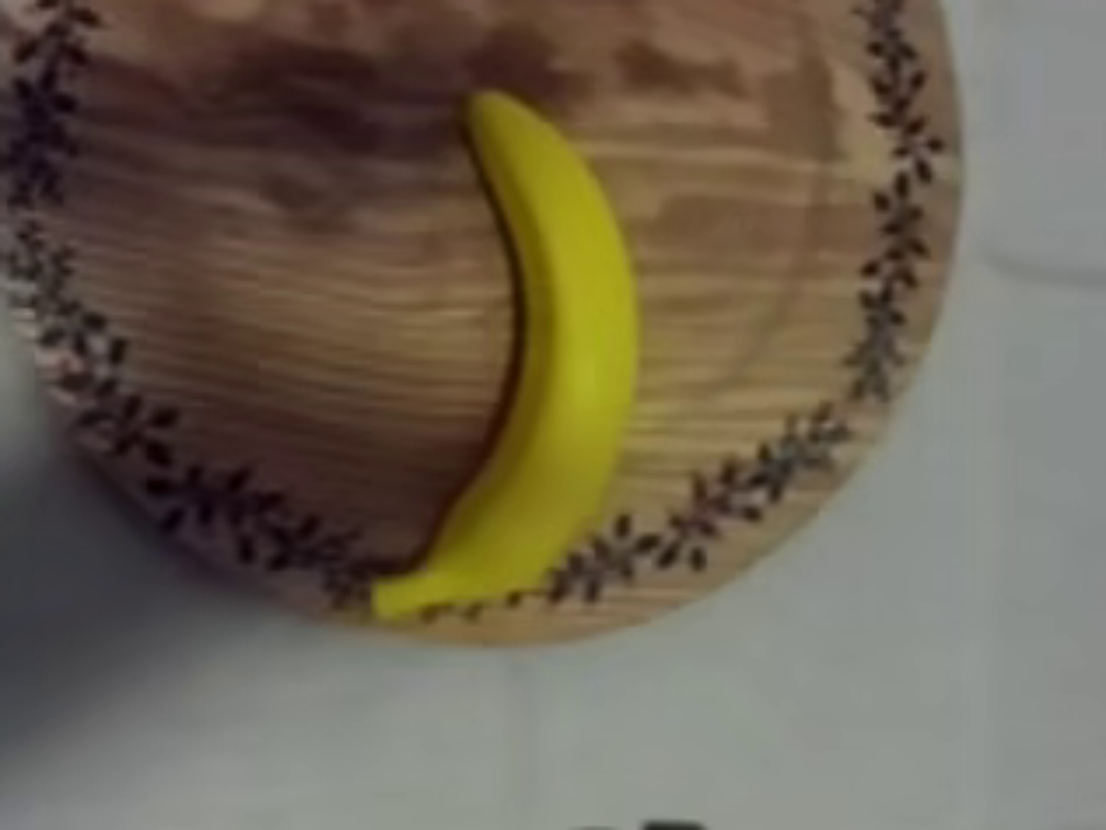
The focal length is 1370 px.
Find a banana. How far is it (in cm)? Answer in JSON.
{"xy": [523, 513], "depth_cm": 36.3}
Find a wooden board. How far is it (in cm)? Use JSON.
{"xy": [239, 43], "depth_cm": 34.1}
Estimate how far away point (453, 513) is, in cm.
37.1
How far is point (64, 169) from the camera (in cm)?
32.1
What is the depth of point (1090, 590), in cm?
49.3
